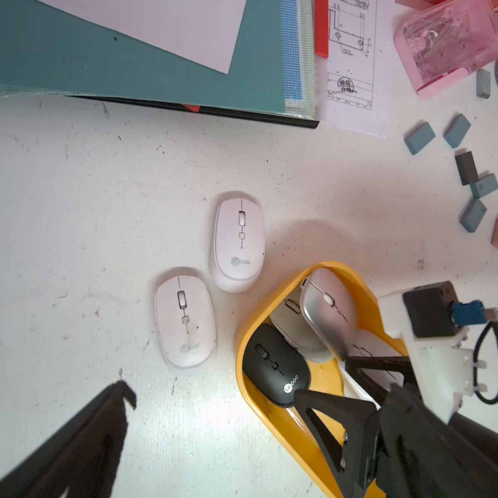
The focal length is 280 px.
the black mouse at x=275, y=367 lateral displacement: right: 1.0 in
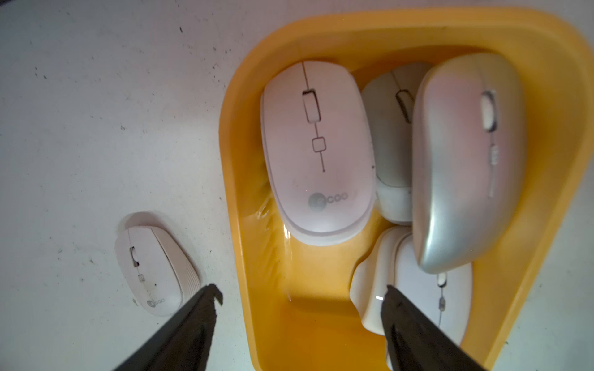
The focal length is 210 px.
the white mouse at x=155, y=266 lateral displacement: left: 5.1 in
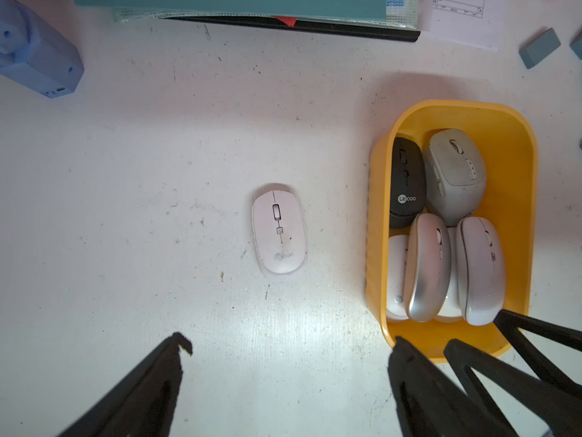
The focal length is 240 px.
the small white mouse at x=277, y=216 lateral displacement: left: 0.3 in
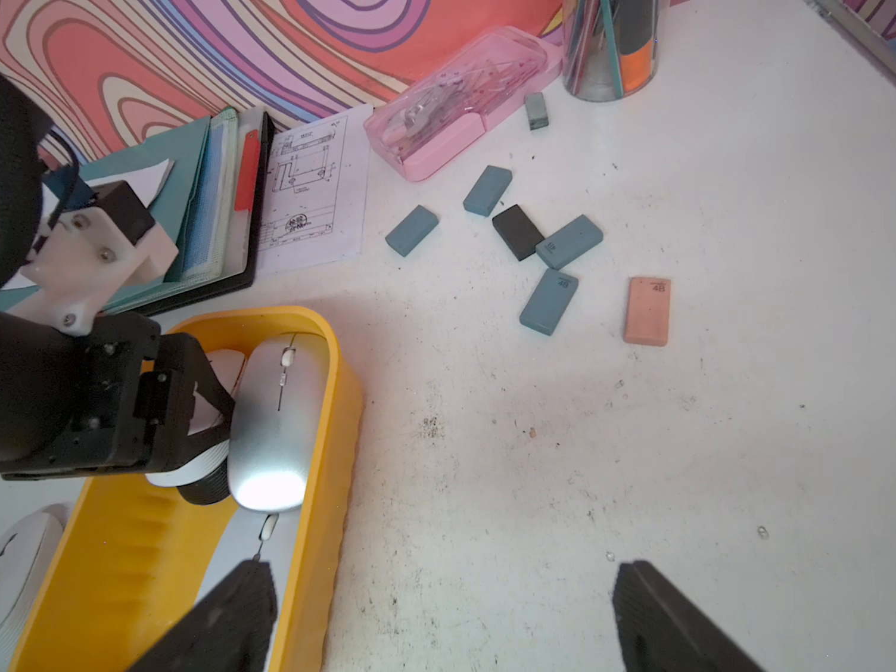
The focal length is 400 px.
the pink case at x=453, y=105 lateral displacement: left: 0.1 in
